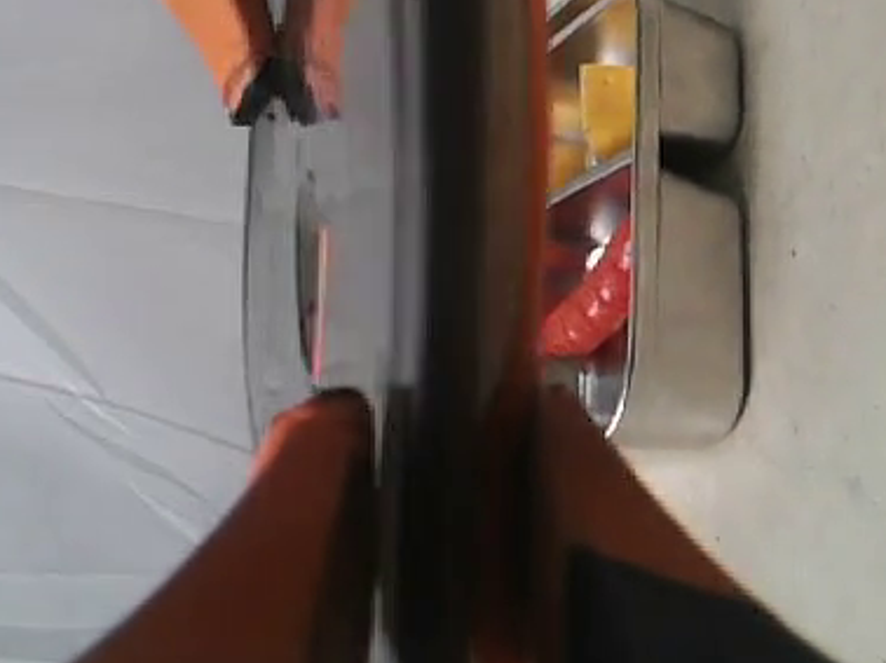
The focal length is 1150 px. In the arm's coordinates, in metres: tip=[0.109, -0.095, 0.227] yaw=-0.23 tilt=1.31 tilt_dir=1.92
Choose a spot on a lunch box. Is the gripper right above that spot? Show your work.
Lunch box: pixel (697, 272)
Going straight down, the gripper lands: right of the image
Offset right in the image: about -0.211 m
Offset up in the image: about 0.179 m
Image right, in the arm's axes = (cos(yaw), sin(yaw)) = (cos(-0.23), sin(-0.23)) = (0.974, -0.228)
Image up, in the arm's axes = (-sin(yaw), cos(yaw)) = (0.228, 0.974)
Move = offset right * image right + offset up * image up = -0.211 * (0.974, -0.228) + 0.179 * (0.228, 0.974) = (-0.165, 0.222) m
Goal = tip + move = (0.109, -0.095) + (-0.165, 0.222) = (-0.056, 0.127) m
Distance to move = sqrt((-0.165)^2 + 0.222^2) = 0.277 m
Lined up (within 0.02 m)? 0.277 >= 0.02, so no
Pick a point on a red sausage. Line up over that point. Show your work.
Red sausage: pixel (591, 303)
Going straight down, the gripper lands: right of the image
Offset right in the image: about -0.291 m
Offset up in the image: about 0.202 m
Image right, in the arm's axes = (cos(yaw), sin(yaw)) = (cos(-0.23), sin(-0.23)) = (0.974, -0.228)
Image up, in the arm's axes = (-sin(yaw), cos(yaw)) = (0.228, 0.974)
Move = offset right * image right + offset up * image up = -0.291 * (0.974, -0.228) + 0.202 * (0.228, 0.974) = (-0.237, 0.263) m
Goal = tip + move = (0.109, -0.095) + (-0.237, 0.263) = (-0.128, 0.168) m
Distance to move = sqrt((-0.237)^2 + 0.263^2) = 0.354 m
Lined up to begin with (within 0.02 m)? 0.354 >= 0.02, so no
